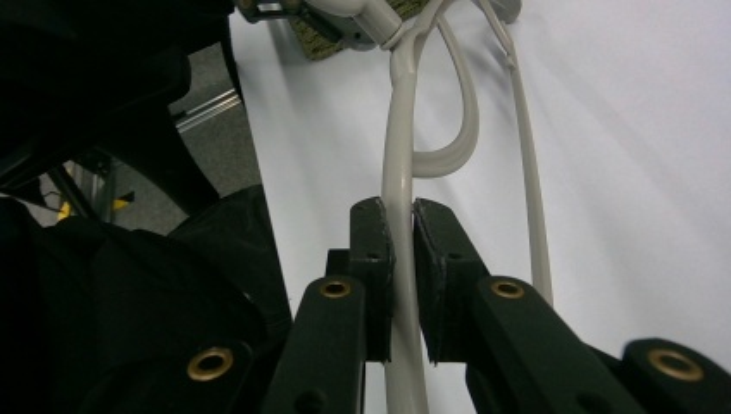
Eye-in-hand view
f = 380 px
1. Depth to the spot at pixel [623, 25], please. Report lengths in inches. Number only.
11.3
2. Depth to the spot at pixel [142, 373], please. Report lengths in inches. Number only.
10.5
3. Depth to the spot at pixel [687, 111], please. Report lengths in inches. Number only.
9.6
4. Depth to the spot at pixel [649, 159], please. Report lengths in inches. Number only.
9.3
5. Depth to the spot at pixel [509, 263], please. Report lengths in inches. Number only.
9.2
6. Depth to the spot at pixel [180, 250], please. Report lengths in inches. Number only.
14.9
